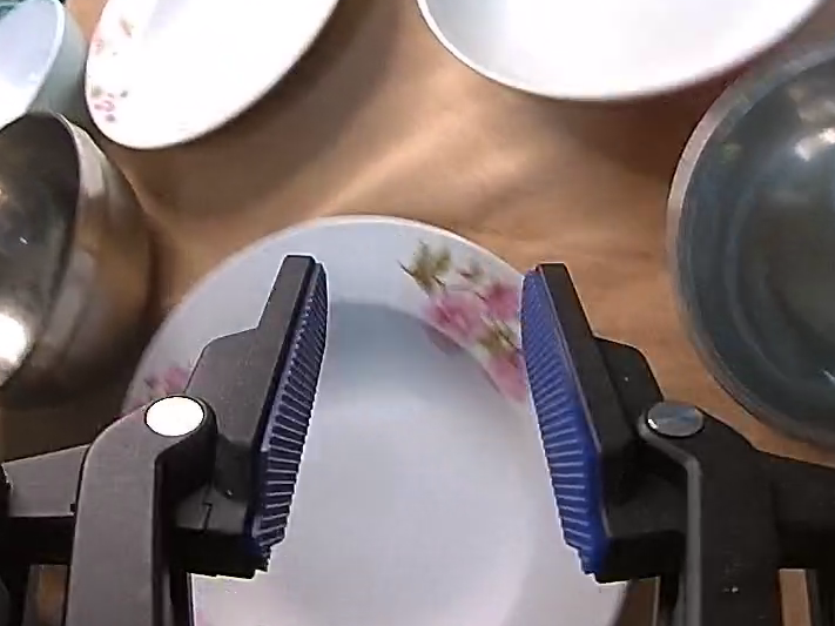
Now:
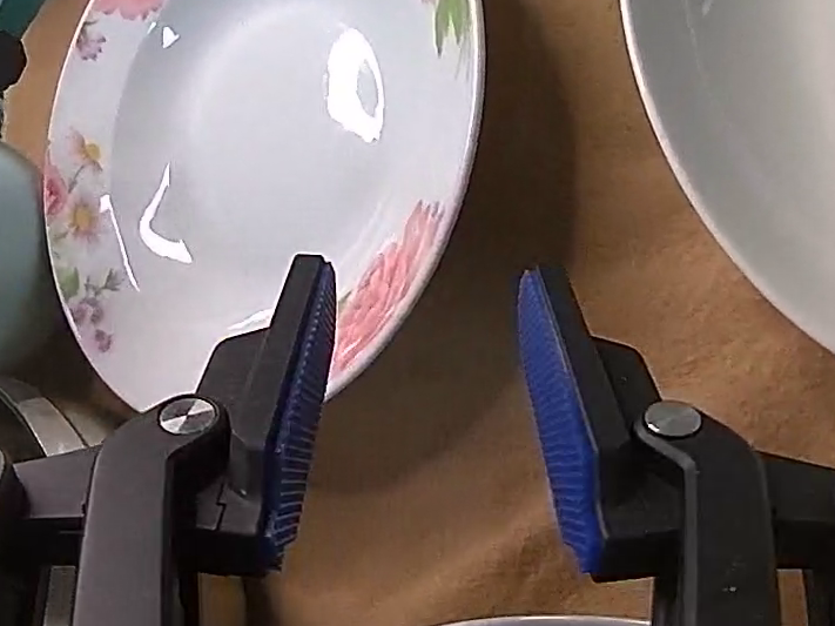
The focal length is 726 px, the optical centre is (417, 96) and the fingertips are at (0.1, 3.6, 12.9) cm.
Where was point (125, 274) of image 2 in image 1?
[133, 92]
